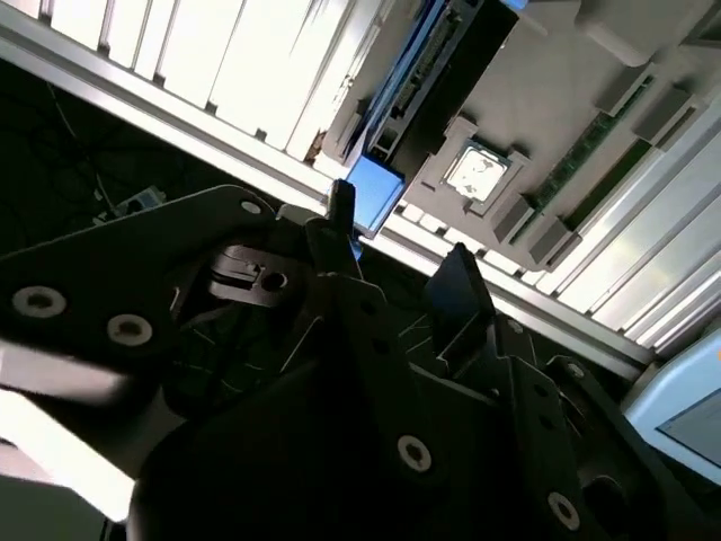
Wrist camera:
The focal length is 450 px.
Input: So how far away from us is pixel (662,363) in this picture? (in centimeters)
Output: 40.8 centimeters
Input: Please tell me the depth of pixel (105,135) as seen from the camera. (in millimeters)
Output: 1177 millimeters
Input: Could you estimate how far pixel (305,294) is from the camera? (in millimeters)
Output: 107 millimeters
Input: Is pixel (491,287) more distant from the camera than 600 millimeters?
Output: no
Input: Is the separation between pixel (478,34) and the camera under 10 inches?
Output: yes
